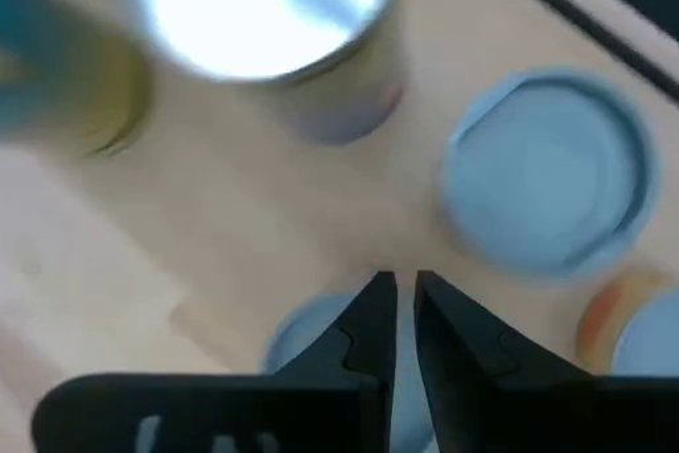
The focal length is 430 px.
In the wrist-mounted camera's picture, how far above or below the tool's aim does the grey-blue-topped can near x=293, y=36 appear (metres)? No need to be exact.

0.06 m up relative to the gripper axis.

